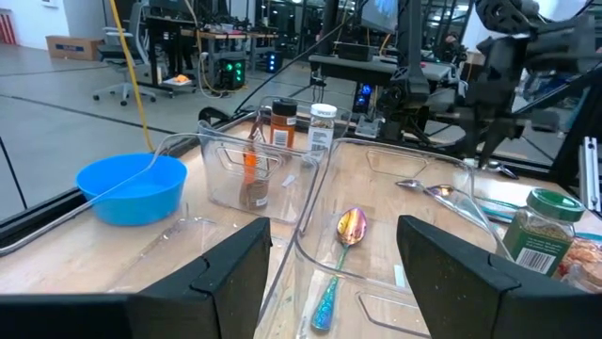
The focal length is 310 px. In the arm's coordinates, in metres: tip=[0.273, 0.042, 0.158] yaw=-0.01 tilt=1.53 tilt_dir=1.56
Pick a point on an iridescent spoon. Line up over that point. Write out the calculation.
Iridescent spoon: at (351, 226)
Spot straight below the gripper: below the image
Offset right in the image ≈ 0.069 m
Offset up in the image ≈ 0.245 m
Image right, in the arm's axes = (cos(yaw), sin(yaw)) = (cos(-0.01), sin(-0.01)) = (1.000, -0.010)
Image up, in the arm's axes = (-sin(yaw), cos(yaw)) = (0.010, 1.000)
Move = offset right · image right + offset up · image up = 0.069 · (1.000, -0.010) + 0.245 · (0.010, 1.000) = (0.071, 0.244) m
Goal = tip + move = (0.273, 0.042) + (0.071, 0.244) = (0.344, 0.286) m
Length of the move = √(0.071² + 0.244²) = 0.254 m
Lined up to begin with (within 0.02 m)? 0.254 ≥ 0.02, so no
